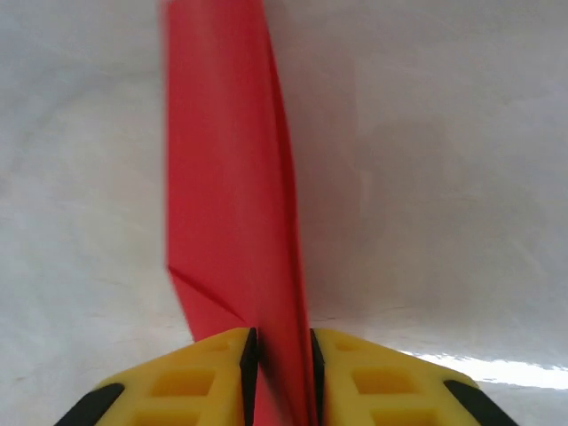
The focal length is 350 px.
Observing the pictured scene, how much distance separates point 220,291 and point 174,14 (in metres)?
0.101

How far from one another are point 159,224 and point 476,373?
0.402ft

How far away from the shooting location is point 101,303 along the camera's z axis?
0.504 feet

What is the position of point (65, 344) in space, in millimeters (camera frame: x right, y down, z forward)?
(-102, 62, 165)

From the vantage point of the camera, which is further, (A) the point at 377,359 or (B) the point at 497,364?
(B) the point at 497,364

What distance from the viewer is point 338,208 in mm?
115

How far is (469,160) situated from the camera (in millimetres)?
101

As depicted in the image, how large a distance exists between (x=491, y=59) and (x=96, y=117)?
0.140 m

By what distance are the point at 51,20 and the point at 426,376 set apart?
0.581ft

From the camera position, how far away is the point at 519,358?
105 mm

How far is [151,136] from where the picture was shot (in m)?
0.133

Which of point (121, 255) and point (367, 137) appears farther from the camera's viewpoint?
point (121, 255)

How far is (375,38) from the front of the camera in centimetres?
10.4

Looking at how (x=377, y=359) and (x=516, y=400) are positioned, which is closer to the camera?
(x=377, y=359)

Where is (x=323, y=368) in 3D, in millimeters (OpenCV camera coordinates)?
(9, 30, 67)

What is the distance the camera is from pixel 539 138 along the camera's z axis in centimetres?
9.5

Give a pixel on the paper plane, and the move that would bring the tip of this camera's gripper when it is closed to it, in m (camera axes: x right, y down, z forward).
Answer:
[232, 204], offset (-0.018, -0.039, 0.032)

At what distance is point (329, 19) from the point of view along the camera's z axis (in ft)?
0.350
